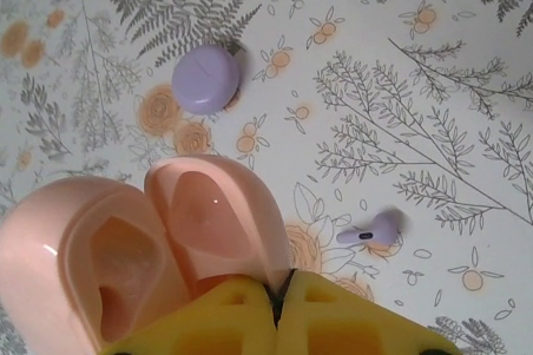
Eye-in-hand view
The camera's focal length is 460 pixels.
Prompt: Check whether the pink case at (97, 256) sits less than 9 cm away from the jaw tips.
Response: Yep

